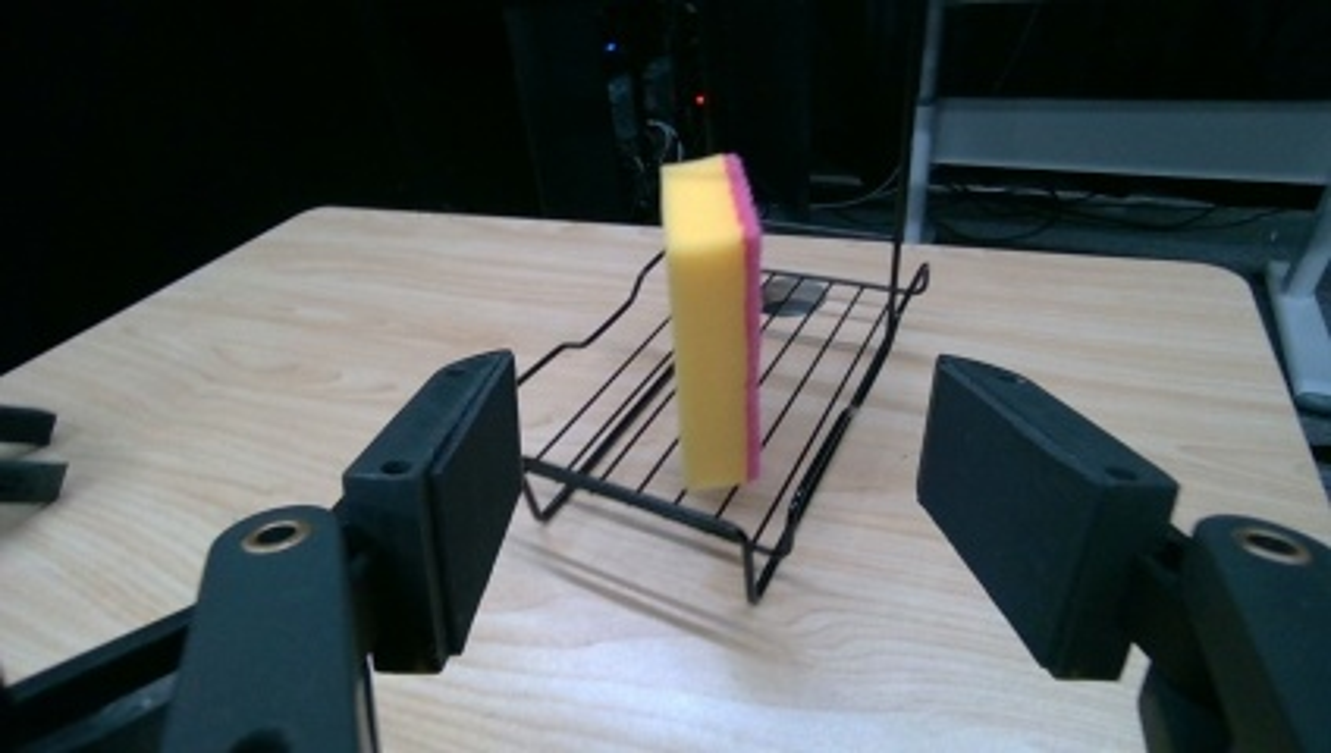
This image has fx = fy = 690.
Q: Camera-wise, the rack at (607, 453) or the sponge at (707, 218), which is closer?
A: the sponge
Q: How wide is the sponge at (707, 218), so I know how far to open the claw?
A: 27 millimetres
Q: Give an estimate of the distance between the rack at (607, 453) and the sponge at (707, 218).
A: 166 millimetres
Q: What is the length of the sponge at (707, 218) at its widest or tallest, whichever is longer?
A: 125 millimetres
